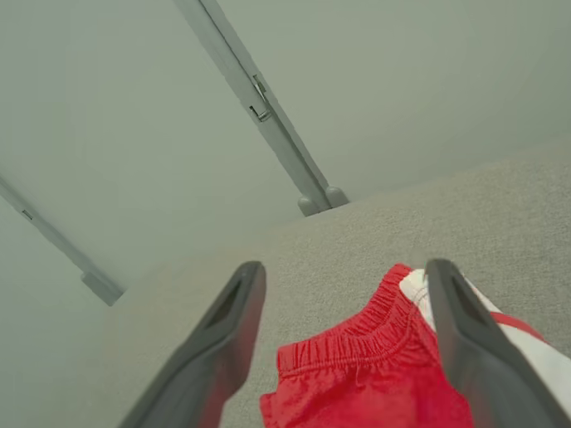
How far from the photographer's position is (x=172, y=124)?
85.9 cm

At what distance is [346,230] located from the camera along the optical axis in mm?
392

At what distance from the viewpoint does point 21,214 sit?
1195 mm

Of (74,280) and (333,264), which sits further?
(74,280)

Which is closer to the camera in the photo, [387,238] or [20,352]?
[387,238]

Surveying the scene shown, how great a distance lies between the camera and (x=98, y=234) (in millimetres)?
1205

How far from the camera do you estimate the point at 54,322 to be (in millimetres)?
1214

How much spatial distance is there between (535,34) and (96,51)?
73.7 cm

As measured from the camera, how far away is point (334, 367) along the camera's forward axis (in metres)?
0.20

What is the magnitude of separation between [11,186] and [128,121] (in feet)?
1.75

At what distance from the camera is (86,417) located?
41.1 centimetres

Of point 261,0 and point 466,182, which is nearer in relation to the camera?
point 466,182

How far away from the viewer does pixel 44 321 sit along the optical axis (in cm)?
119.8

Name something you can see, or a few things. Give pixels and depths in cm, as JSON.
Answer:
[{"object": "shorts", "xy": [364, 423], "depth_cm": 17.5}]

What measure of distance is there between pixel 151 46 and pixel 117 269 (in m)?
0.77

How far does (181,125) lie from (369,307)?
2.333 feet

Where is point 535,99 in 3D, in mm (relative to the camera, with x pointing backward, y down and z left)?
(-561, -166, -360)

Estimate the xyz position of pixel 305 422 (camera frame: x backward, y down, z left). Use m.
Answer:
(-0.189, 0.100, -0.009)
